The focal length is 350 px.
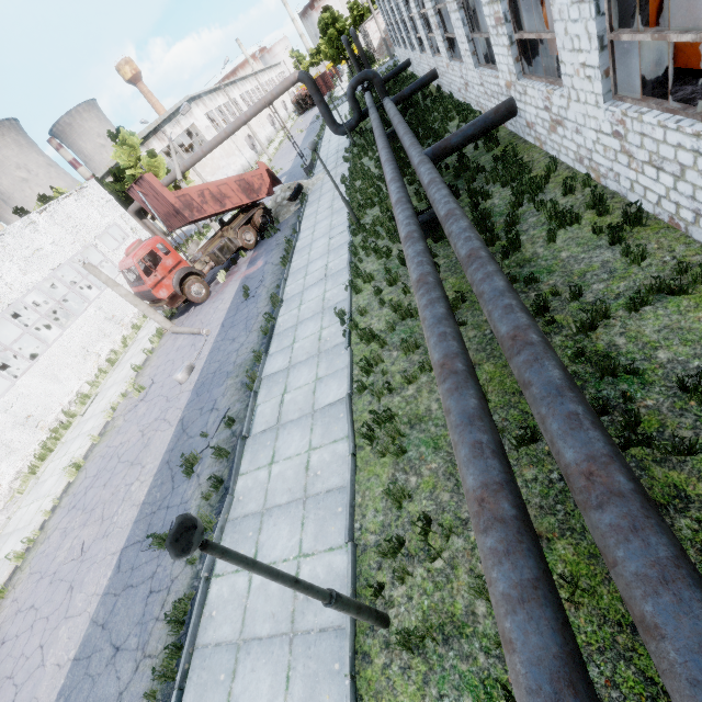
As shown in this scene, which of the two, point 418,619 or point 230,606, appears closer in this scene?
point 418,619

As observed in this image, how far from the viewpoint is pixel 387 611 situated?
460 centimetres

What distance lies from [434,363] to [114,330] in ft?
76.6

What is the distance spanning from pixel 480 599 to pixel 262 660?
330 cm

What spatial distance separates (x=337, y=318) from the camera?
10.2m

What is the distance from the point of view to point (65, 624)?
7.77 metres

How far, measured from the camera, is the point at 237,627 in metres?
5.57

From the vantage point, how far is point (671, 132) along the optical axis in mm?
5250

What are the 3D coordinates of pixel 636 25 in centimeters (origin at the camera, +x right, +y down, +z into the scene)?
(512, -582, 629)

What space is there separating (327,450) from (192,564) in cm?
345

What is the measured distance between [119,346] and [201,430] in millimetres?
14647

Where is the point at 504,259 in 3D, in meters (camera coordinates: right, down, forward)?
(3.48, -2.08, 7.97)

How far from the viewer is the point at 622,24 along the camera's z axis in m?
6.27

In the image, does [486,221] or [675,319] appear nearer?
[675,319]

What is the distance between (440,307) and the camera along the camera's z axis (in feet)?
19.9

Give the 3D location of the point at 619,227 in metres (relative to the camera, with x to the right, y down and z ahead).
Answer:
(5.06, -2.33, 6.62)

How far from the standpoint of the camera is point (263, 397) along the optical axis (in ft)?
31.2

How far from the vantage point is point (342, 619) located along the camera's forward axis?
15.8 feet

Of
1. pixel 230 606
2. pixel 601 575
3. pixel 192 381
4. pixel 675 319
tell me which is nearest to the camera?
pixel 601 575

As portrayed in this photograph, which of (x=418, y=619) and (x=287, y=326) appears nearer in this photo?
(x=418, y=619)

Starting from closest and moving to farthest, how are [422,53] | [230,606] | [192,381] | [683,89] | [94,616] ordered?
[230,606] < [94,616] < [683,89] < [192,381] < [422,53]

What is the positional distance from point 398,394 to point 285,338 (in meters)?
5.23

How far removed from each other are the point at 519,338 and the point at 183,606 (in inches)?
281
